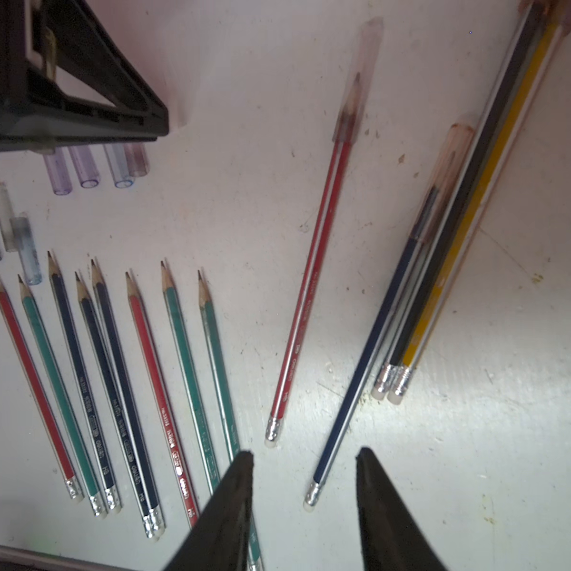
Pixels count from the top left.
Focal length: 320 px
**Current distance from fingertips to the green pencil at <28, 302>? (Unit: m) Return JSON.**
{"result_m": 0.268}

